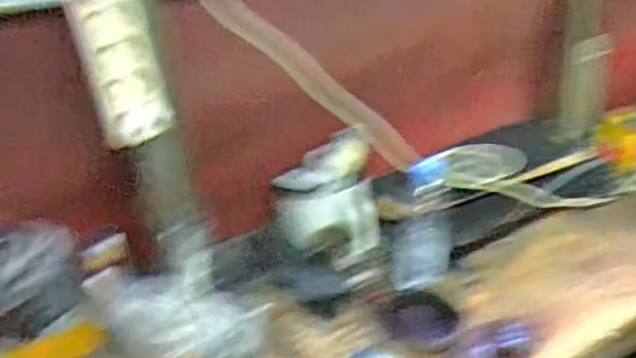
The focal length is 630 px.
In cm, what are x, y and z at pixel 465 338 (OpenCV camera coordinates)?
(23.3, 25.2, 98.6)

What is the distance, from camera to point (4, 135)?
40.73 inches

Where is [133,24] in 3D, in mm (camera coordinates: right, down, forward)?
(-244, -205, 864)

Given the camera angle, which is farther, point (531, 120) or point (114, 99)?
point (531, 120)

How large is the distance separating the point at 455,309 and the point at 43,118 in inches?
30.08

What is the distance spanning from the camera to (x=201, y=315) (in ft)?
3.474

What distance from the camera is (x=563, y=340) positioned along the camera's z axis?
98.2 cm

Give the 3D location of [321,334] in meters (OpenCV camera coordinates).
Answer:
(0.006, 0.259, 1.052)

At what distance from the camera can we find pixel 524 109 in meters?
1.555

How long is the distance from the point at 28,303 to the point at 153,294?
18.8 cm

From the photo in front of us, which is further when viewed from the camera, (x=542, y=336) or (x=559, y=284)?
(x=559, y=284)

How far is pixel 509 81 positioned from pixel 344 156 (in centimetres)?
53.1

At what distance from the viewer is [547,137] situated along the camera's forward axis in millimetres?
1567

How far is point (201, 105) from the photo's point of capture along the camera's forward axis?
3.874 feet

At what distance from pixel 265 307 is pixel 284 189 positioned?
246mm

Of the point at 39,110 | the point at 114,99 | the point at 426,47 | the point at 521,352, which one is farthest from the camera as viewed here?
the point at 426,47

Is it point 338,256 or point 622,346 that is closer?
point 622,346

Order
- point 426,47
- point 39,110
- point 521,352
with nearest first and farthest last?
1. point 521,352
2. point 39,110
3. point 426,47

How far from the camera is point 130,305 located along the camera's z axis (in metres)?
1.036

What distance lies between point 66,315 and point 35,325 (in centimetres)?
4.6

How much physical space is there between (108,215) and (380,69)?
695 millimetres

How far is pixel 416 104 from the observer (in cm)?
150.8

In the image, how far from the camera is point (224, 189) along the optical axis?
1199 mm
